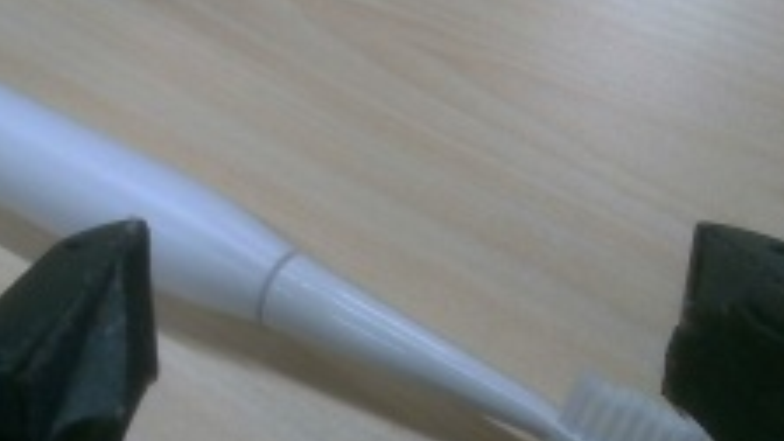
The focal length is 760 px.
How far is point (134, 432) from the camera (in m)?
0.15
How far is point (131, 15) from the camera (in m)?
0.23
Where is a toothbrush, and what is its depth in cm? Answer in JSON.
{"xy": [61, 173], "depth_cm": 16.3}
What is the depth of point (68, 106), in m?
0.20
